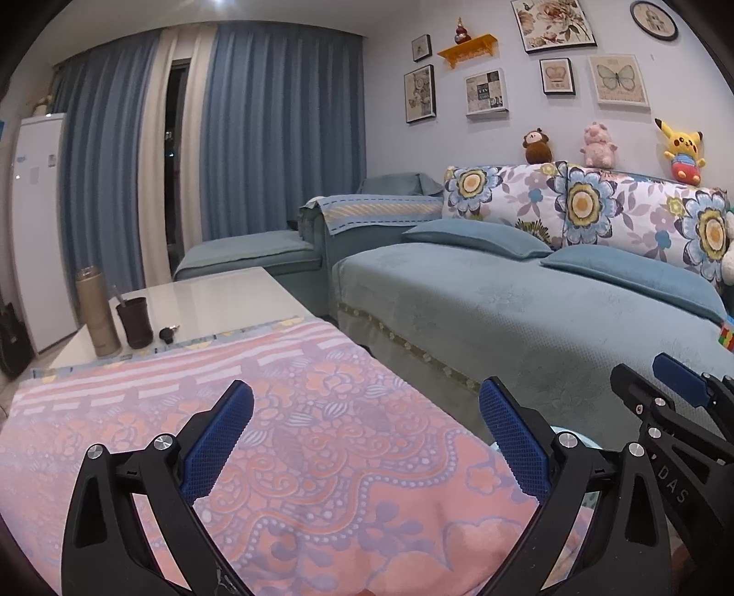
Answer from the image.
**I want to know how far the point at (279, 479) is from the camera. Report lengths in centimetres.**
21 centimetres

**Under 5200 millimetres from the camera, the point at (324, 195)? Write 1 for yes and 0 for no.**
1

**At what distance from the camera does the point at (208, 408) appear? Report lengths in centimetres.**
29 centimetres

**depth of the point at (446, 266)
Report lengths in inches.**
33 inches

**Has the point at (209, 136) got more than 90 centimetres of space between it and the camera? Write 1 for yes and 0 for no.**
1

